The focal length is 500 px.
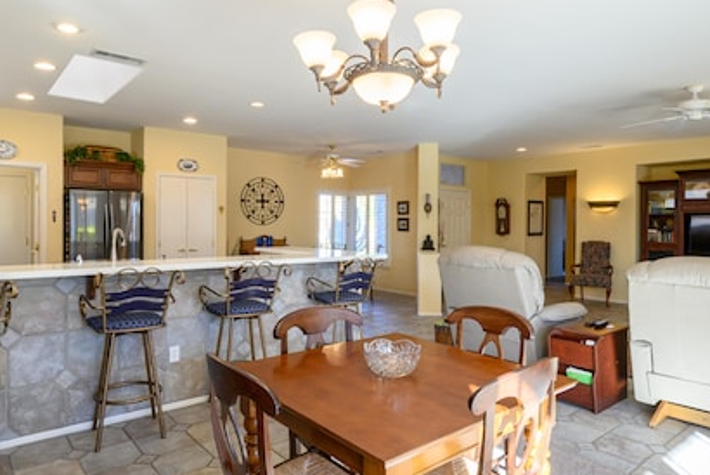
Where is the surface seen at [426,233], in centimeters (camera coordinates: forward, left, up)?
(760, -110, 8)

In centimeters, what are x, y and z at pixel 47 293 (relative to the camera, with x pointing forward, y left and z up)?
(321, 197, -35)

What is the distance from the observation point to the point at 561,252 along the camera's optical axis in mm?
10976

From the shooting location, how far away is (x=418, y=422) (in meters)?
1.60

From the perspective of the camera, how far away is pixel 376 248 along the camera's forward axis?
370 inches

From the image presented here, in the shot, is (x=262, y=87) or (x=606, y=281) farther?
(x=606, y=281)

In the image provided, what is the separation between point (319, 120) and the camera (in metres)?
6.13

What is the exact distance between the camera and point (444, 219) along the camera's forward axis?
30.5 ft

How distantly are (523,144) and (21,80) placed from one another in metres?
6.68

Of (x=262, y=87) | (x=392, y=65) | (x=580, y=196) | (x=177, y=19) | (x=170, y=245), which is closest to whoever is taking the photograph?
(x=392, y=65)

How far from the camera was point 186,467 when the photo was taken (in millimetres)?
2882

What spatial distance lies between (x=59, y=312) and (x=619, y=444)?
364 centimetres

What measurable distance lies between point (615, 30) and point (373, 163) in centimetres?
626

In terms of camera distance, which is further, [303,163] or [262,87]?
[303,163]

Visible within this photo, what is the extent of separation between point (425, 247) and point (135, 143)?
4.40 meters

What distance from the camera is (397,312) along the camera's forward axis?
7.33 meters

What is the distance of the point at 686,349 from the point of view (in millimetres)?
3235

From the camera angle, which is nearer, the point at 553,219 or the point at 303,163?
the point at 303,163

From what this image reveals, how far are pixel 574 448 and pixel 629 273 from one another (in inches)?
47.8

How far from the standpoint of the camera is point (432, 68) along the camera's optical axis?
2.25 m

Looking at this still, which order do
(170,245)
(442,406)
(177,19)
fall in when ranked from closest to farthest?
(442,406) → (177,19) → (170,245)

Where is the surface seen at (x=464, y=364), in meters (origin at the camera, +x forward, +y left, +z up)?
(2.18, -0.48, -0.55)

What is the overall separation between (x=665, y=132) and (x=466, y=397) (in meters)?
6.63
